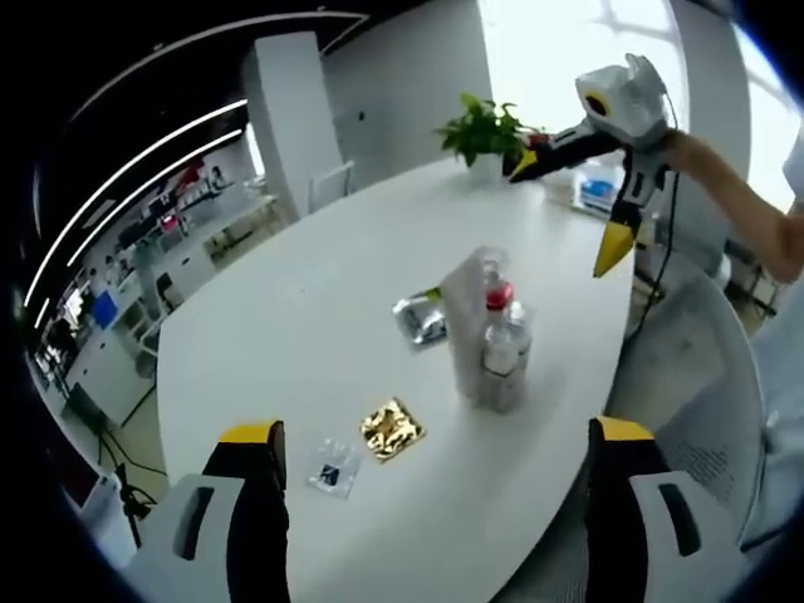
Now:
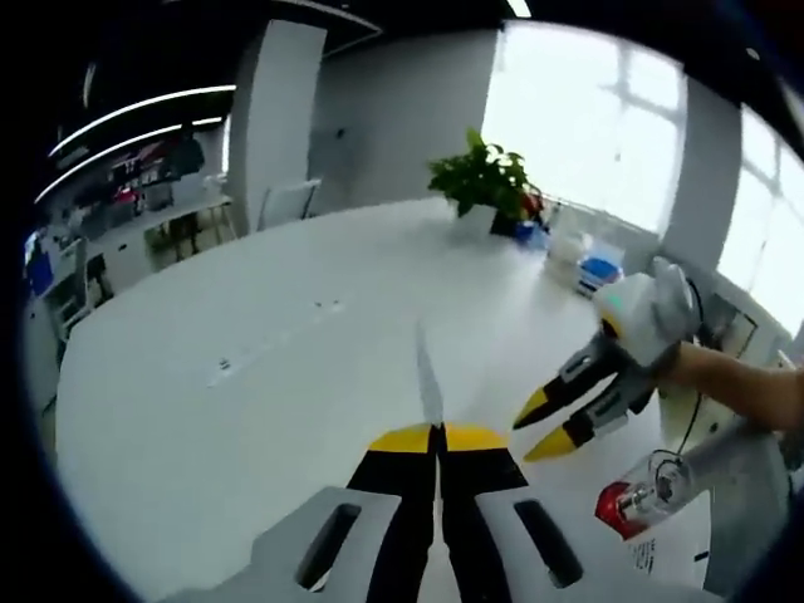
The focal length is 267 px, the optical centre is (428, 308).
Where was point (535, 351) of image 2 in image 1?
[518, 251]
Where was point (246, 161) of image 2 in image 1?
[280, 160]
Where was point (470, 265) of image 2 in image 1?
[479, 202]
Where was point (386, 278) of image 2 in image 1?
[412, 222]
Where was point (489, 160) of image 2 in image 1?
[484, 115]
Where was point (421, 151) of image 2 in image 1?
[440, 112]
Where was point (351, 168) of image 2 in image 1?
[381, 143]
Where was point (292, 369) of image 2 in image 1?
[348, 285]
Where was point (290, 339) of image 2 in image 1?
[347, 270]
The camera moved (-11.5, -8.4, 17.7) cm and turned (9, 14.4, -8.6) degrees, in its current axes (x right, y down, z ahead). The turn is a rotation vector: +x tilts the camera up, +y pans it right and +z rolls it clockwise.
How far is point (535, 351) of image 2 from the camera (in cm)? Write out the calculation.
Same point in image 1: (518, 251)
Lens distortion: small
With the camera's turn undone = (518, 251) rotated by (-9, -14.4, 8.6) degrees = (451, 304)
Parallax in x = 451 - 535 = -84 px
Pixels from centre = 451 - 428 = 23 px
Depth = (focal length · move right - pixels from centre · move ahead) / parallax = (267 · (-11.5) - 23 · 17.7) / (-84) = (-3070.5 - 407.1) / (-84) = -3477.6 / (-84) = 41.4 cm
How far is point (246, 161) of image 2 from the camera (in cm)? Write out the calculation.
Same point in image 1: (280, 160)
Lens distortion: too large to triangulate
Depth by eye ≈ 158.3 cm
